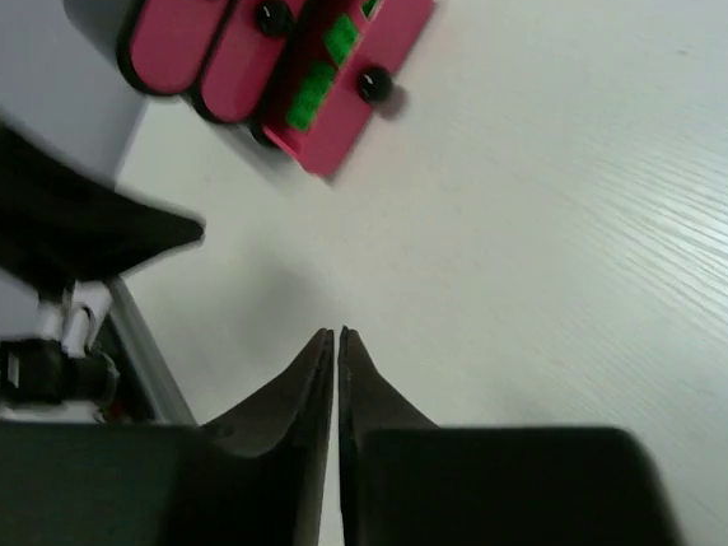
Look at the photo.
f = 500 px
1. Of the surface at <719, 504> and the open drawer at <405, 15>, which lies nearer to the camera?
The surface at <719, 504>
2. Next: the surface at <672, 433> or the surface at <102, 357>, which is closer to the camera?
The surface at <672, 433>
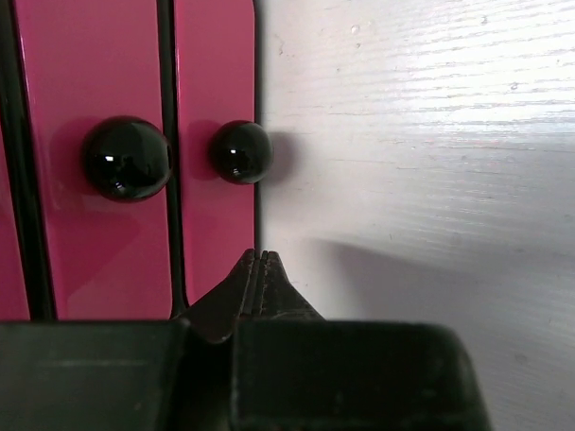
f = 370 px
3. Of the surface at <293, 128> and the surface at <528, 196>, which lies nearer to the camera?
The surface at <528, 196>
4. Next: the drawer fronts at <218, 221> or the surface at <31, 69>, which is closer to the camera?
The surface at <31, 69>
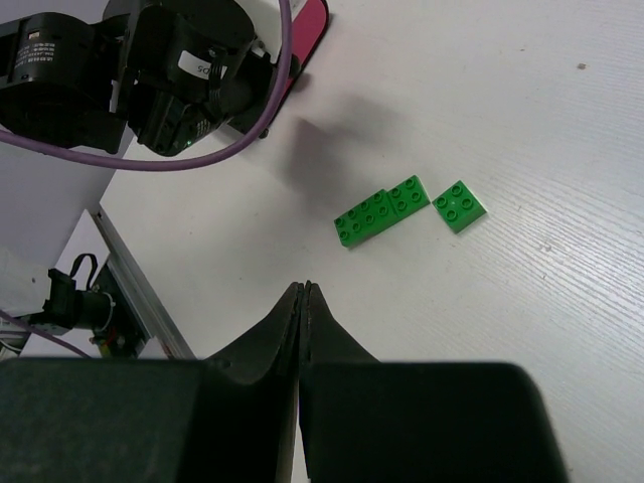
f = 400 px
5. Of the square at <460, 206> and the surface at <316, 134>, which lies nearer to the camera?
The square at <460, 206>
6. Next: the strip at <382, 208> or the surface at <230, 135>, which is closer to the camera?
The strip at <382, 208>
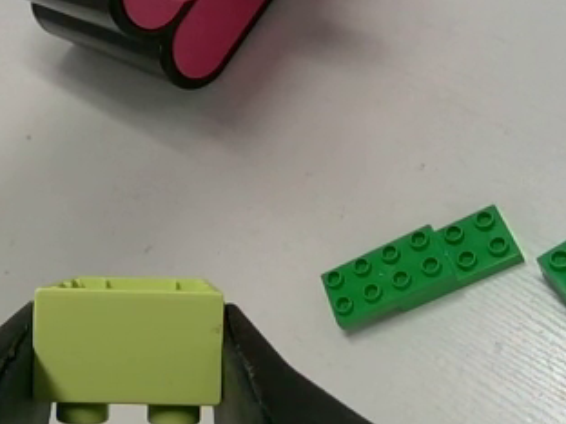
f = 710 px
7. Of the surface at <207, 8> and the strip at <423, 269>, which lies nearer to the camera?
The strip at <423, 269>
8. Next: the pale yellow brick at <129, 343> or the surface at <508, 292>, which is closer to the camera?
The pale yellow brick at <129, 343>
